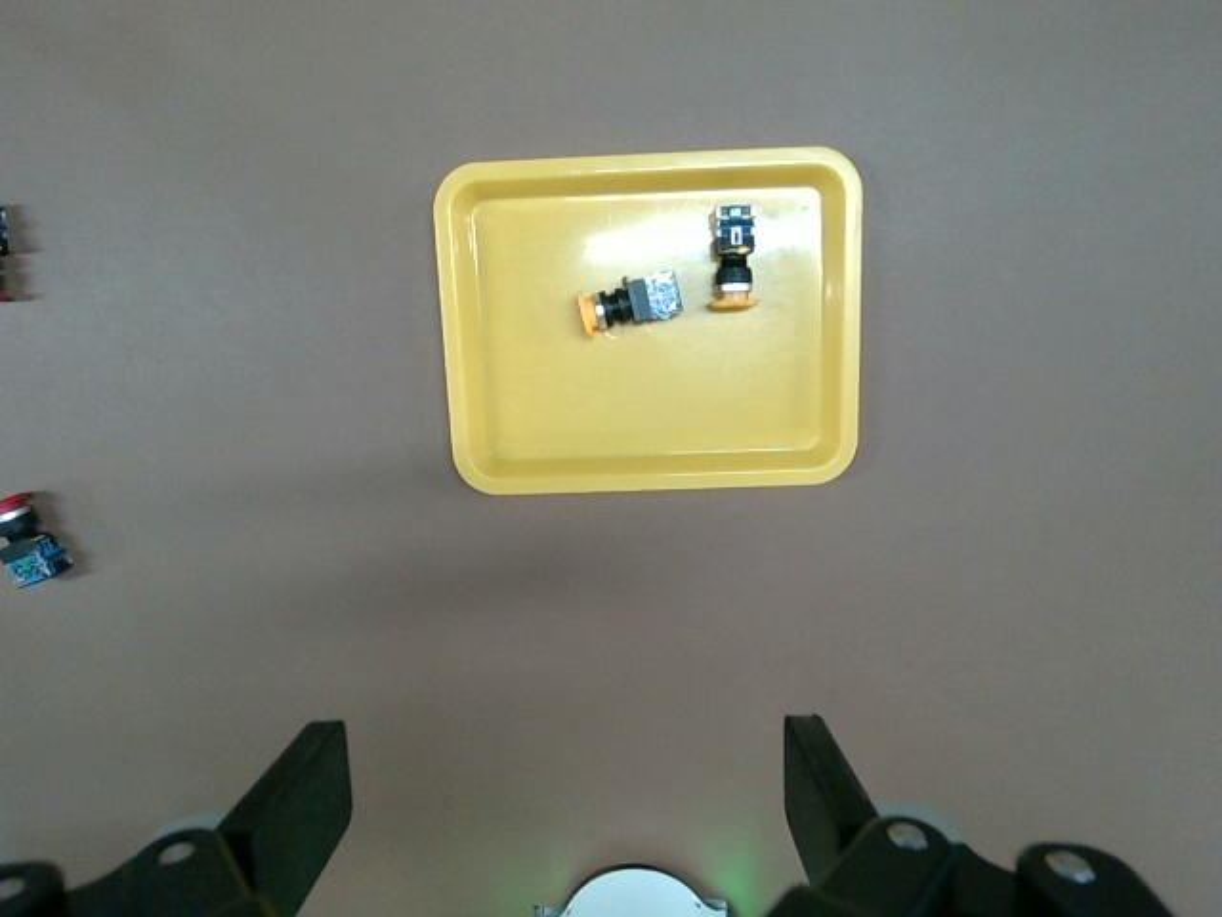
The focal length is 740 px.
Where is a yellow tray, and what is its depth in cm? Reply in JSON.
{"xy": [697, 400], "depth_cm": 62.5}
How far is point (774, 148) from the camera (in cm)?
56.8
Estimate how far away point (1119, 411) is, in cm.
61.3
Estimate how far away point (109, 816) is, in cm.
72.1
